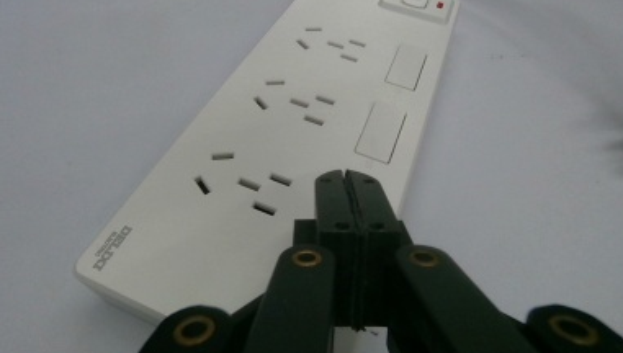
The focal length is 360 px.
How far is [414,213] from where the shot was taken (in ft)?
0.495

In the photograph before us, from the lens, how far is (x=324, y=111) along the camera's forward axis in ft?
0.480

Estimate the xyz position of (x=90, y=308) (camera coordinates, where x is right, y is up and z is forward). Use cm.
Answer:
(-7.6, -4.5, 12.0)

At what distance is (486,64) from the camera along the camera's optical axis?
213 mm

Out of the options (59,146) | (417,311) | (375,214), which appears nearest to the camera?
(417,311)

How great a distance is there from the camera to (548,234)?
0.150m

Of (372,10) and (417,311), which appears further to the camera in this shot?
(372,10)

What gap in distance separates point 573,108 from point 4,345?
27.4cm

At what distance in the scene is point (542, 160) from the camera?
0.567ft

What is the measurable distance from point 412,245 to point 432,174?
0.314 feet

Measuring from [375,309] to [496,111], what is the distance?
15.3cm

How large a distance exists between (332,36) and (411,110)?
5.7 centimetres

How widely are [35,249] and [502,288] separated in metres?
0.177

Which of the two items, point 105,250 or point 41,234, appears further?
point 41,234

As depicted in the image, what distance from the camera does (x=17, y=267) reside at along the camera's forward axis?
12.6 centimetres

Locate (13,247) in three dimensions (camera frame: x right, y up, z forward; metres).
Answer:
(-0.111, -0.027, 0.130)

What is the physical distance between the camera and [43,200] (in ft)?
0.466

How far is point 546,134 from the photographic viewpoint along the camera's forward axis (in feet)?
0.602

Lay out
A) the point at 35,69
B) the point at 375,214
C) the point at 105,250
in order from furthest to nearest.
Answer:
the point at 35,69
the point at 105,250
the point at 375,214

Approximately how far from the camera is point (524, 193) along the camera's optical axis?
161 mm

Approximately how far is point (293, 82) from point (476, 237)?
0.332 ft

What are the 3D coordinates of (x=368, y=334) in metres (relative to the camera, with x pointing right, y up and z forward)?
(0.016, -0.046, 0.102)

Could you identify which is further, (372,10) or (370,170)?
(372,10)
